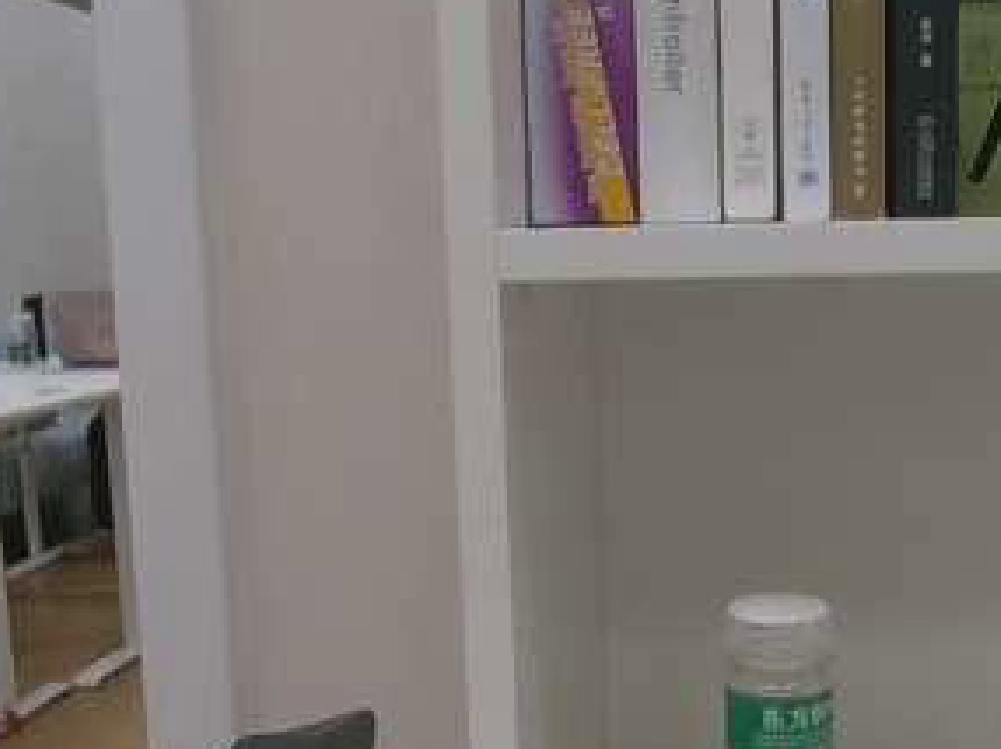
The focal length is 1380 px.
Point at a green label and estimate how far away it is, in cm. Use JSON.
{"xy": [768, 733], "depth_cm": 50.2}
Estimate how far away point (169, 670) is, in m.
0.76
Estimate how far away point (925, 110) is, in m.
0.50
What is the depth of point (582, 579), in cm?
65.9
